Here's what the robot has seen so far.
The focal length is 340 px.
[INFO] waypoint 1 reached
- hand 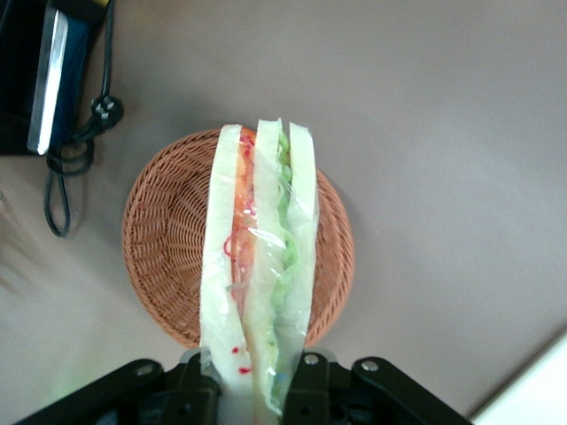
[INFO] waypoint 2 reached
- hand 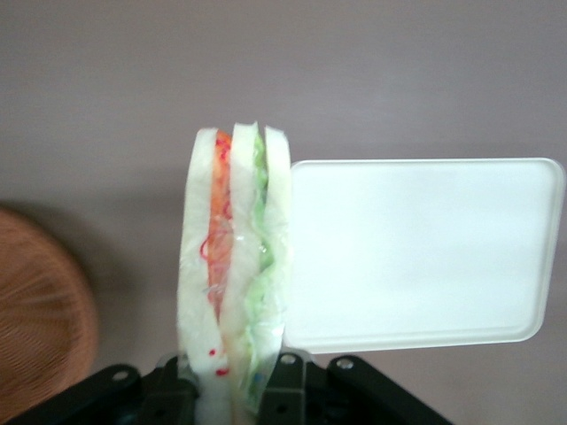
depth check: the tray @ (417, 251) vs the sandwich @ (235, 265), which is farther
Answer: The more distant is the tray.
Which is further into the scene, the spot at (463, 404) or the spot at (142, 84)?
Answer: I'd go with the spot at (463, 404).
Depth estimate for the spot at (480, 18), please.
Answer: It's roughly 41.8 cm from the lens.
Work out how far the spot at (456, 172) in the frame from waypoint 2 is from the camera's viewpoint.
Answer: Estimated at 45.2 cm.
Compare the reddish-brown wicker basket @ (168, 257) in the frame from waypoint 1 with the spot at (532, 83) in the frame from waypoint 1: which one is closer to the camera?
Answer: the spot at (532, 83) in the frame from waypoint 1
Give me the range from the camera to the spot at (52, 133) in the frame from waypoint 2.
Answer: It's 40.7 cm away.
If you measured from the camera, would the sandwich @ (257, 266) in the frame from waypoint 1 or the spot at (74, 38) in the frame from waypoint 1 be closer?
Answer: The sandwich @ (257, 266) in the frame from waypoint 1, it seems.
